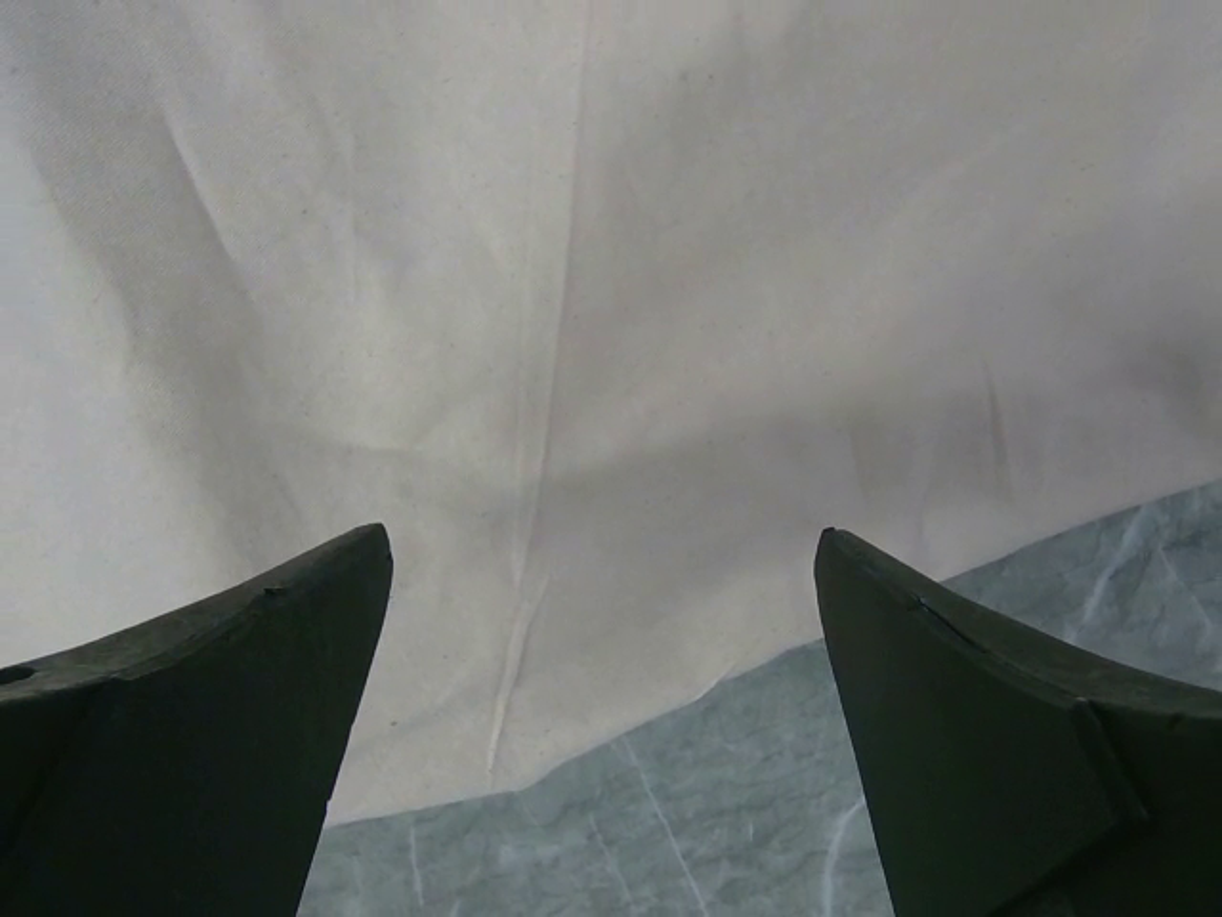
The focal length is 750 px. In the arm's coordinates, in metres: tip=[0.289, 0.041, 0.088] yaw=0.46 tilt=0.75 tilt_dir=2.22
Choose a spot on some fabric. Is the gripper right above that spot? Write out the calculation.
Fabric: at (613, 297)
Where the gripper would land: (656, 480)
Error right in the image ≈ -0.013 m
Error up in the image ≈ 0.053 m
Image right, in the arm's axes = (cos(yaw), sin(yaw)) = (cos(0.46), sin(0.46)) = (0.896, 0.444)
Image up, in the arm's axes = (-sin(yaw), cos(yaw)) = (-0.444, 0.896)
Move = error right × image right + error up × image up = -0.013 × (0.896, 0.444) + 0.053 × (-0.444, 0.896) = (-0.035, 0.042) m
New position = tip + move = (0.289, 0.041) + (-0.035, 0.042) = (0.254, 0.083) m
Distance to move = √((-0.035)² + 0.042²) = 0.055 m
Lined up (within 0.02 m)? 0.055 ≥ 0.02, so no
